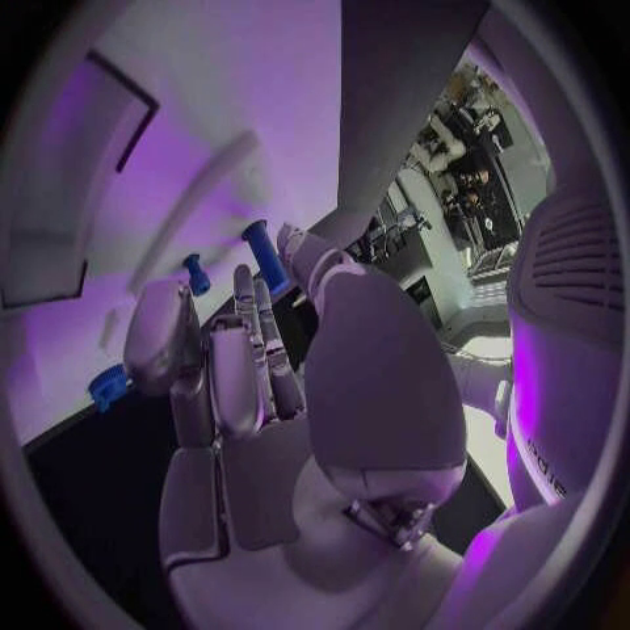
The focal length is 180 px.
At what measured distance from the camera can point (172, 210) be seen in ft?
0.205

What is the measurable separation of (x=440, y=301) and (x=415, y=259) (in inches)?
75.26

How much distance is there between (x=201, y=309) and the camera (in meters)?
0.189

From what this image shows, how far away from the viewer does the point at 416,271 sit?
1.305 metres

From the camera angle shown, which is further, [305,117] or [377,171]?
[377,171]

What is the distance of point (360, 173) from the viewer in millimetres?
168

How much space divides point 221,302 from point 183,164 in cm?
20.0

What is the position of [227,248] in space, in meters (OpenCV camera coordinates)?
(-0.063, -0.041, 0.124)

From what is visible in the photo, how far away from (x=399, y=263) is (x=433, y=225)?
5.980 ft

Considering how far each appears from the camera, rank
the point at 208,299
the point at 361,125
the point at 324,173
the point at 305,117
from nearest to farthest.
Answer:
the point at 305,117
the point at 361,125
the point at 324,173
the point at 208,299

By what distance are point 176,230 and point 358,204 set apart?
0.857 ft

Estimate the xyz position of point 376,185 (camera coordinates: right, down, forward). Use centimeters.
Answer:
(9.9, -15.5, 22.8)

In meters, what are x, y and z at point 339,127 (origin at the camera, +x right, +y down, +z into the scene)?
(0.019, -0.097, 0.089)

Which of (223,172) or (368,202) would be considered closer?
(223,172)

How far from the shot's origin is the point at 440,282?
8.320 feet

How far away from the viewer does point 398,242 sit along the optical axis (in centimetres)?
134.4

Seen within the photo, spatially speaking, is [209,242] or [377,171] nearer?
[209,242]

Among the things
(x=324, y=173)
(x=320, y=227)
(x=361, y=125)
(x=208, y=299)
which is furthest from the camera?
(x=320, y=227)

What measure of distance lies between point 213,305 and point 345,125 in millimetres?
215

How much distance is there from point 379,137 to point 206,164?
14.5 centimetres

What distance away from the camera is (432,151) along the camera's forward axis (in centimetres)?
150.5

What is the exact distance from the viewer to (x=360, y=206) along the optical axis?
0.278 m

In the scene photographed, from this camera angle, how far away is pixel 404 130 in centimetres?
12.5
